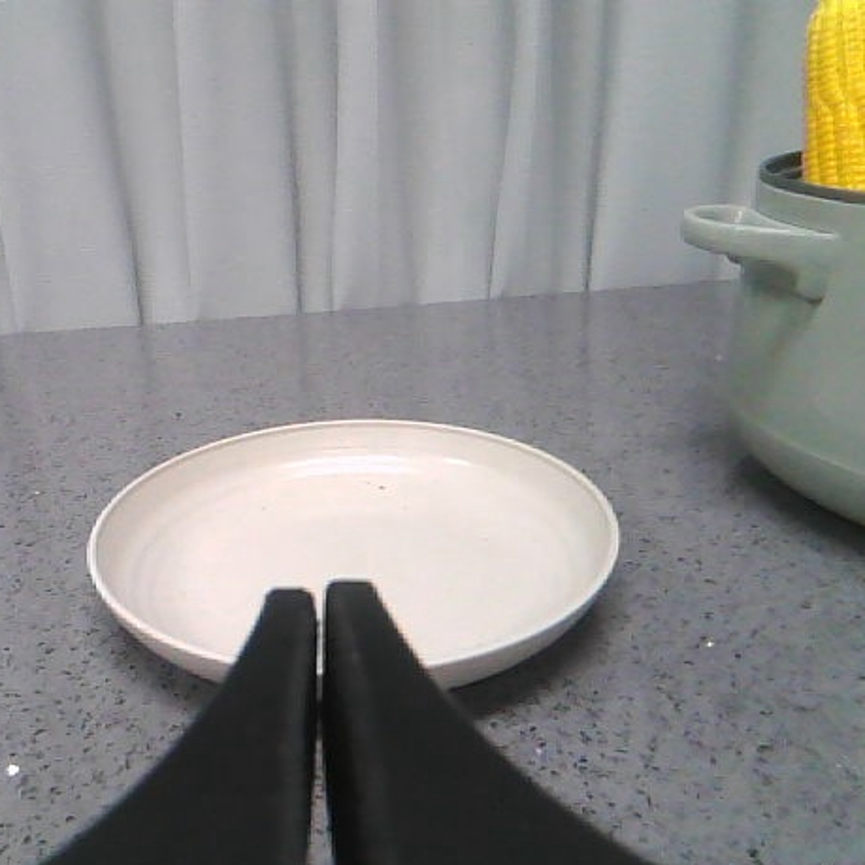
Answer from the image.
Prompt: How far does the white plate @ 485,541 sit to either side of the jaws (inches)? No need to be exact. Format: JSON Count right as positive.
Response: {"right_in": 3}

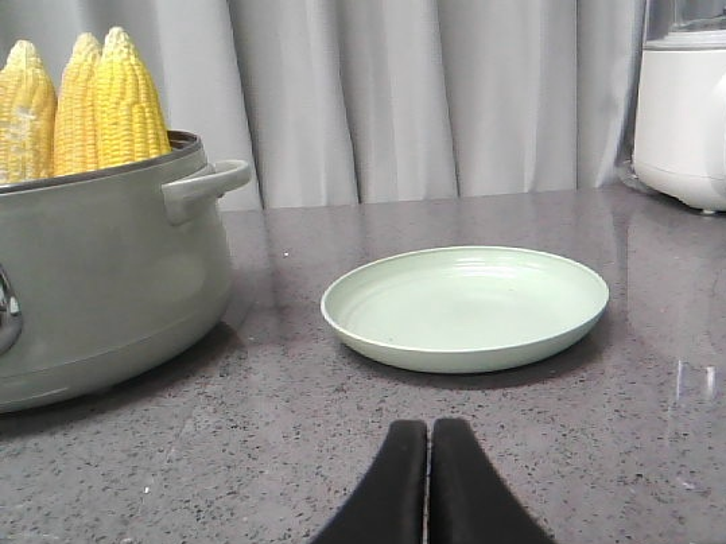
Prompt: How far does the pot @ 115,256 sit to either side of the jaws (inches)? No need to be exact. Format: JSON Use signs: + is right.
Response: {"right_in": -7}

